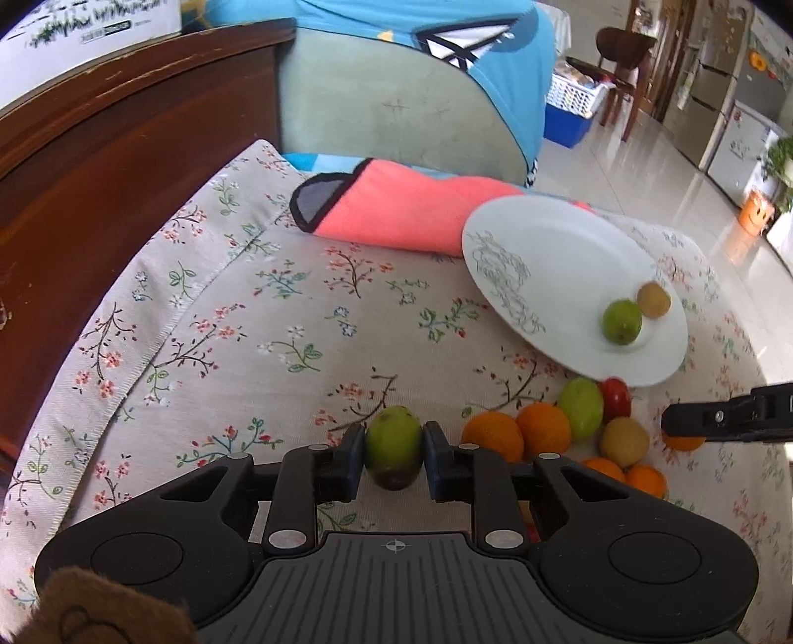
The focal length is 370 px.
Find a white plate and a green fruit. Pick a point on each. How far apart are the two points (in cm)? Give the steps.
White plate: pixel (549, 264), depth ≈ 27.4 cm
Green fruit: pixel (392, 459), depth ≈ 12.7 cm
Difference in the image plane ≈ 16.1 cm
Depth difference = 27.4 − 12.7 = 14.7 cm
Distance = √(difference in the image plane² + depth difference²) = √(16.1² + 14.7²) = 21.8 cm
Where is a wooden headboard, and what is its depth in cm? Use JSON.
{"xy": [130, 146], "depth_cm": 17.7}
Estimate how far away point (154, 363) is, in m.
0.199
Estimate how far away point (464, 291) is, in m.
0.255
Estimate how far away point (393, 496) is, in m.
0.164
